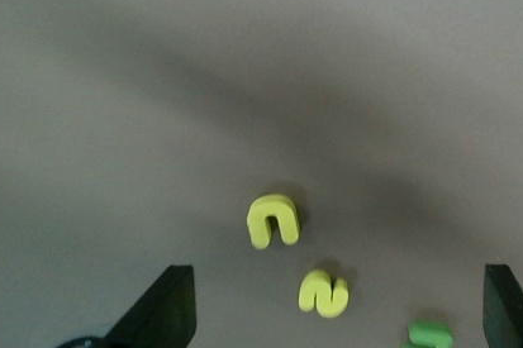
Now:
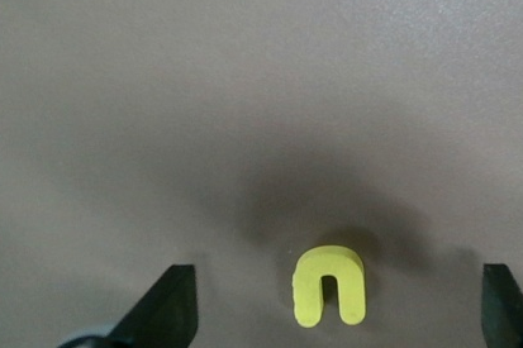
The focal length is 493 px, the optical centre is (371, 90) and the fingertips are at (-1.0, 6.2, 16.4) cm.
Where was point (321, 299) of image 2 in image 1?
[268, 230]
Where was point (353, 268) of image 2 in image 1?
[288, 211]
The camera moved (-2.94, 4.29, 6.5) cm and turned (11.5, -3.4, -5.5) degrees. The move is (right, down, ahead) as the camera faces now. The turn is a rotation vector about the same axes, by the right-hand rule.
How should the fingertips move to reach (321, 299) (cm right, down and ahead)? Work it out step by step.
Same point in image 1: (268, 230)
Lens distortion: small
With the camera's turn undone = (268, 230) rotated by (-11.5, 3.4, 5.5) degrees = (273, 332)
Parallax in x = 273 − 321 = -48 px
Pixels from centre = 273 − 371 = -98 px
Depth = (focal length × move right − pixels from centre × move ahead) / parallax = (493 × (-2.94) − (-98) × 6.5) / (-48) = (-1449.42 − (-637)) / (-48) = -812.42 / (-48) = 16.9 cm
Right of the camera = (x − centre x) × depth / focal length = (321 − 371) × 16.9 / 493 = -1.7 cm
Down from the camera = (y − centre y) × depth / focal length = (299 − 90) × 16.9 / 493 = 7.2 cm
From the fingertips = (right, down, depth) − fingertips = (-1.7, 7.2, 16.9) − (-1.0, 6.2, 16.4) = (-0.7, 1.0, 0.5) cm
Between the fingers? maybe
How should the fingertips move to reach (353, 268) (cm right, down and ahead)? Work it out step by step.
Same point in image 1: (288, 211)
Lens distortion: small
With the camera's turn undone = (288, 211) rotated by (-11.5, 3.4, 5.5) degrees = (296, 313)
Parallax in x = 296 − 353 = -57 px
Pixels from centre = 296 − 371 = -75 px
Depth = (focal length × move right − pixels from centre × move ahead) / parallax = (493 × (-2.94) − (-75) × 6.5) / (-57) = (-1449.42 − (-487.5)) / (-57) = -961.92 / (-57) = 16.9 cm
Right of the camera = (x − centre x) × depth / focal length = (353 − 371) × 16.9 / 493 = -0.6 cm
Down from the camera = (y − centre y) × depth / focal length = (268 − 90) × 16.9 / 493 = 6.1 cm
From the fingertips = (right, down, depth) − fingertips = (-0.6, 6.1, 16.9) − (-1.0, 6.2, 16.4) = (0.4, -0.1, 0.5) cm
Between the fingers? yes
